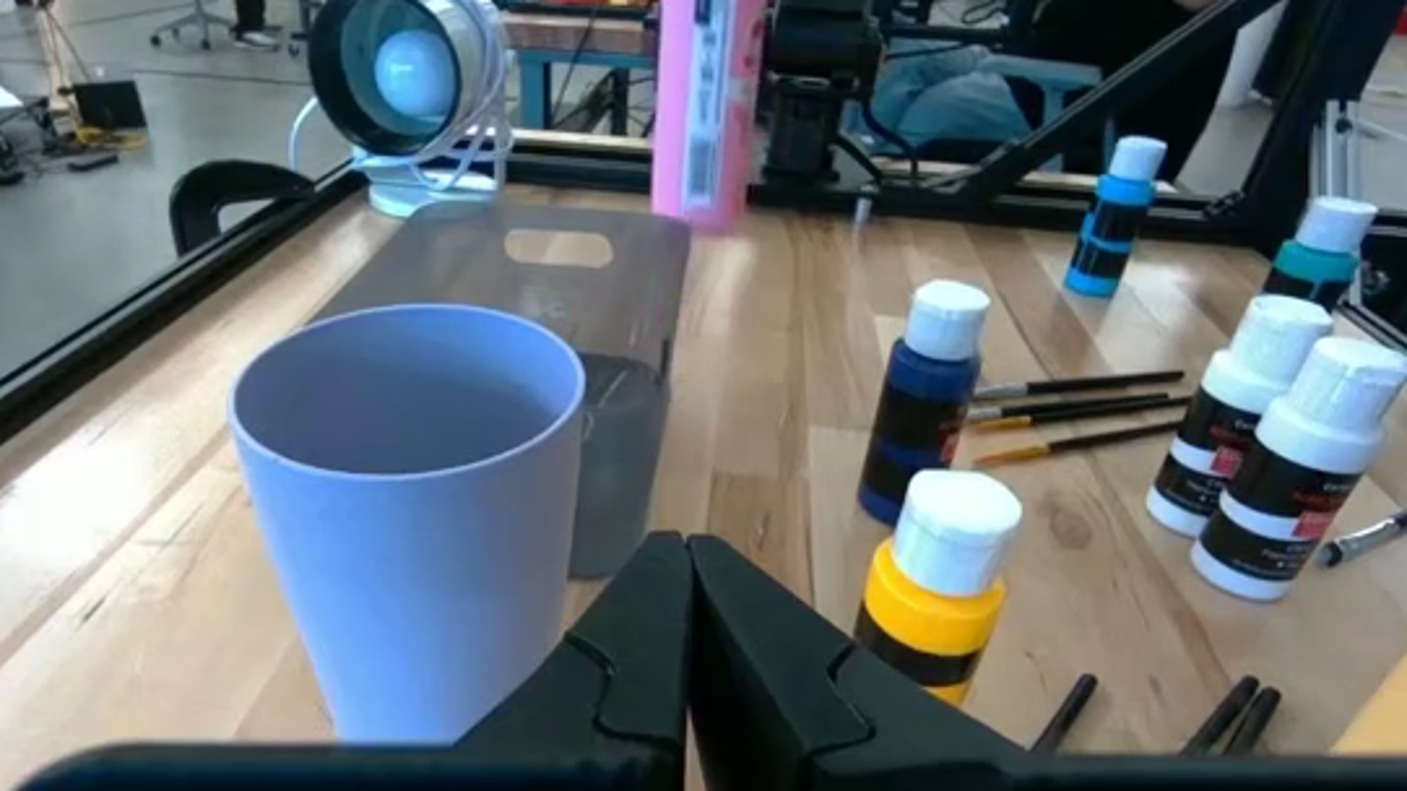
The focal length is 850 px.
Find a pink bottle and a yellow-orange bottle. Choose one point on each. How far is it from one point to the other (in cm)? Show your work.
Pink bottle: pixel (695, 178), depth ≈ 42.3 cm
Yellow-orange bottle: pixel (932, 602), depth ≈ 20.9 cm
Difference across the image ≈ 17.6 cm
Depth difference = 42.3 - 20.9 = 21.4 cm
Total distance = sqrt(difference across the image^2 + depth difference^2) = sqrt(17.6^2 + 21.4^2) = 27.7 cm
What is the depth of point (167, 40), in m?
5.105
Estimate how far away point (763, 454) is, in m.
0.398
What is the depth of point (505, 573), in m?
0.180
